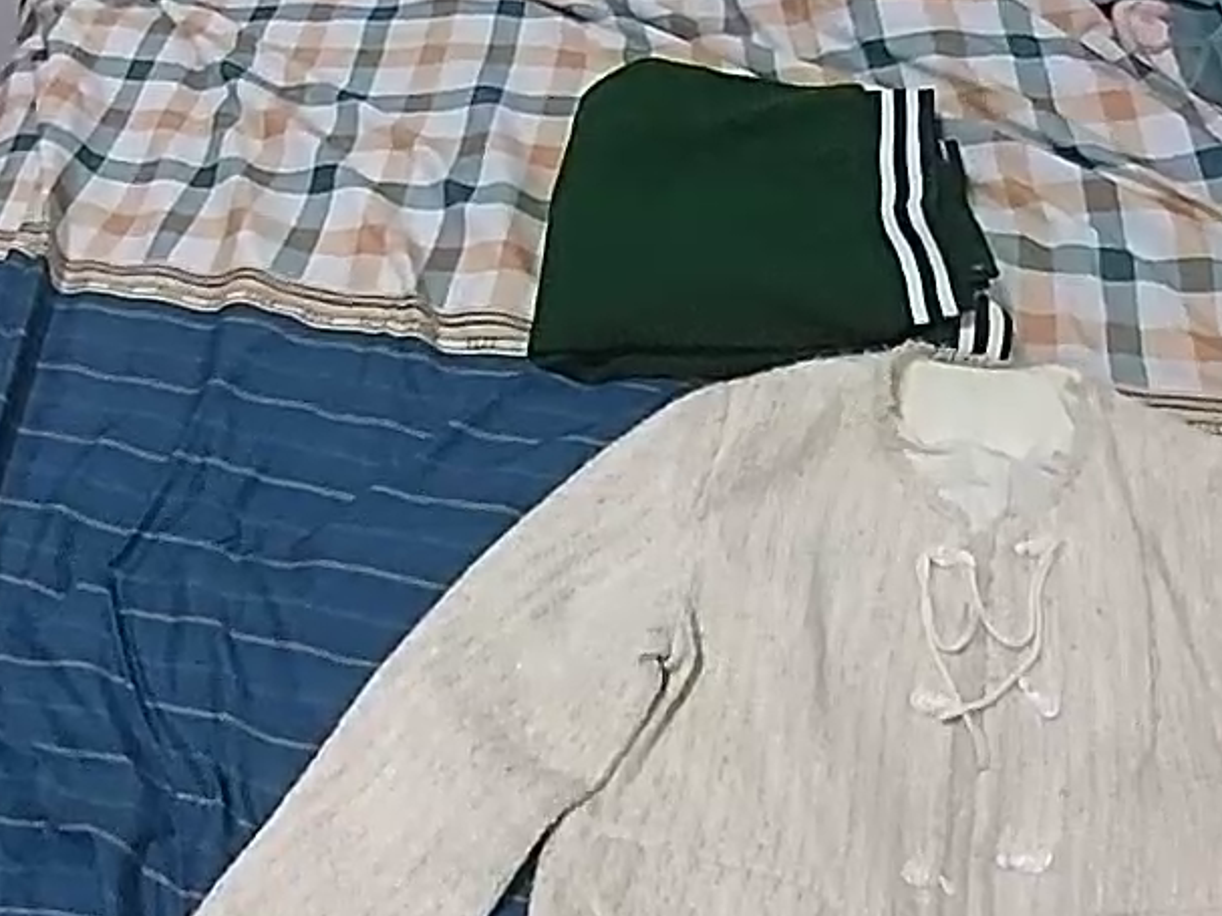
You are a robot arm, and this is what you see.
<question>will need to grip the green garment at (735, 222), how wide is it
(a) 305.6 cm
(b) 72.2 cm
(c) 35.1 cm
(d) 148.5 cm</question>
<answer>c</answer>
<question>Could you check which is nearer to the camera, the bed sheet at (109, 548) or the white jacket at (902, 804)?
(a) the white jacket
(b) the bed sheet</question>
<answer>a</answer>
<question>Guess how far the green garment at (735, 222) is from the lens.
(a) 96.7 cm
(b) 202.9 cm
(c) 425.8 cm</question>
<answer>a</answer>
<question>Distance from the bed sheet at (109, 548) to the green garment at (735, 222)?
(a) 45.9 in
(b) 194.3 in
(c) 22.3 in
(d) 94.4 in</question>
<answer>c</answer>
